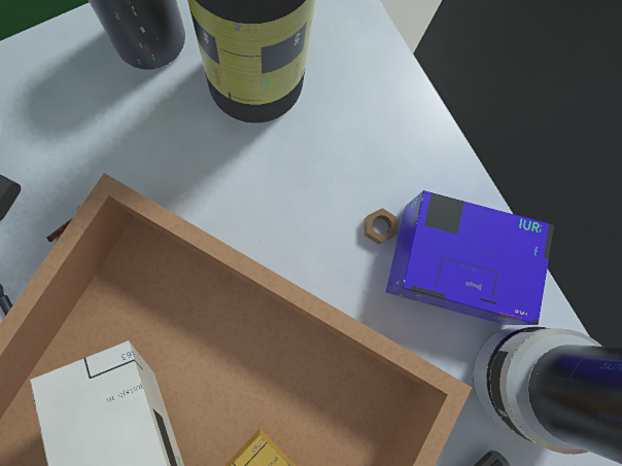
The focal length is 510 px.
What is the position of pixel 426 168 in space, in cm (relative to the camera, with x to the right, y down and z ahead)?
(10.4, -5.8, 46.3)

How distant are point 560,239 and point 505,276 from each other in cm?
62.4

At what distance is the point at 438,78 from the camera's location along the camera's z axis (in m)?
1.045

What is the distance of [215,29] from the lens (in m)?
0.320

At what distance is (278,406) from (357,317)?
0.320ft

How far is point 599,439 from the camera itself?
0.959 ft

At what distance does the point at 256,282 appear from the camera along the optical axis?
1.172 ft

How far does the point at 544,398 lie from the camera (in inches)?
13.42

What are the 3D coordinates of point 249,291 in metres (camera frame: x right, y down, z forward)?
(-0.052, 0.049, 0.427)

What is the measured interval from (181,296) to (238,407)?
101 mm

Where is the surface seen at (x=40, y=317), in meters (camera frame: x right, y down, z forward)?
(-0.196, 0.061, 0.361)

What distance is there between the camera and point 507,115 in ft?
2.965

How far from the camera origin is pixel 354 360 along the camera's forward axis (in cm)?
42.5

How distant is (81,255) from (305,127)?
219 millimetres

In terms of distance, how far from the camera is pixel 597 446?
300 millimetres

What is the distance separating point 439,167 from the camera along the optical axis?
0.465 m
